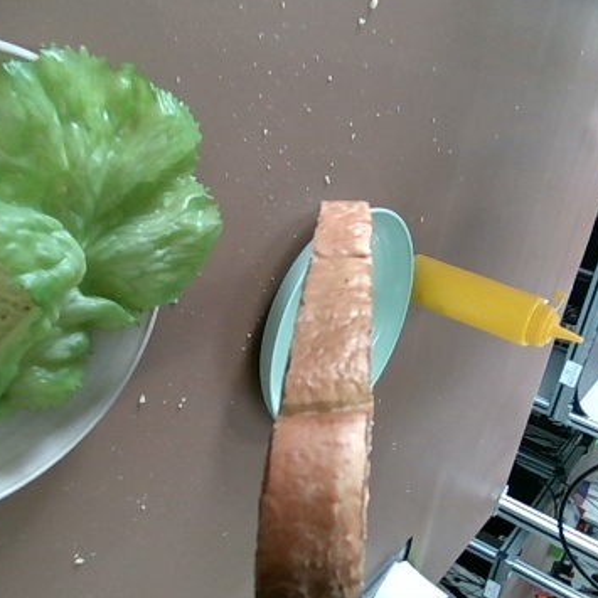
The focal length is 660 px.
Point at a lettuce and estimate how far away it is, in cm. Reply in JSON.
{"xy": [80, 155], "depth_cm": 26.5}
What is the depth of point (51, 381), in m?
0.303
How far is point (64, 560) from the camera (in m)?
0.395
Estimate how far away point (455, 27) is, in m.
0.575
